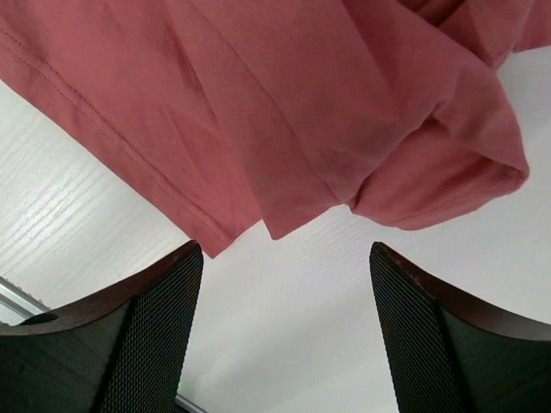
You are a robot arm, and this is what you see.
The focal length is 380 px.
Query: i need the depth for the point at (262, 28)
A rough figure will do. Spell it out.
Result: six inches
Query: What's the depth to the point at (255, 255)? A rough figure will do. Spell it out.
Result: ten inches
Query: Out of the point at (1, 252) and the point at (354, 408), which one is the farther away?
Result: the point at (354, 408)
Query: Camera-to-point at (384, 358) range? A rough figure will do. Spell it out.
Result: twelve inches
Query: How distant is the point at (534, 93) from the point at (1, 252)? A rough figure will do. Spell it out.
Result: fourteen inches
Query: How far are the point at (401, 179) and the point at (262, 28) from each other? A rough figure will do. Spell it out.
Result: four inches
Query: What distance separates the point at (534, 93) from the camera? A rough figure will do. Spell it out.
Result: eight inches
